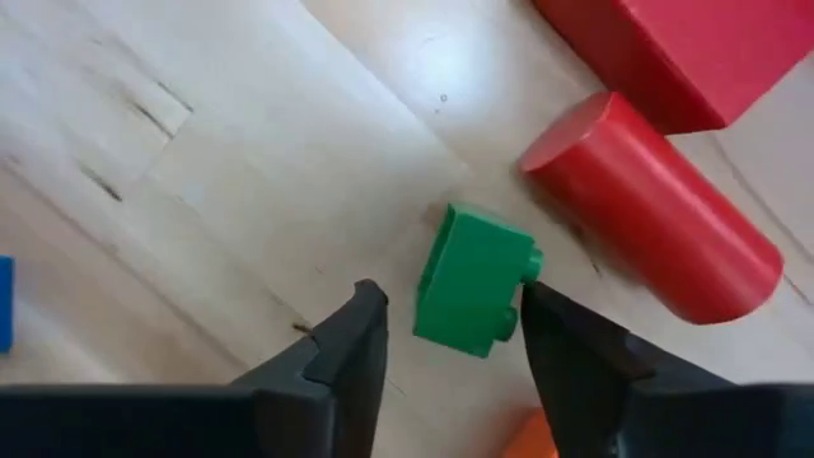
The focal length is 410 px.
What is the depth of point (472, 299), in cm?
9.6
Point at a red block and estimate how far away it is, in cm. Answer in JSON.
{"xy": [691, 55], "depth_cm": 8.8}
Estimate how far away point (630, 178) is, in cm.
9.6
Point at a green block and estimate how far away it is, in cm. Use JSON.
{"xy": [485, 255], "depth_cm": 9.4}
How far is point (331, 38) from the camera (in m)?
0.117
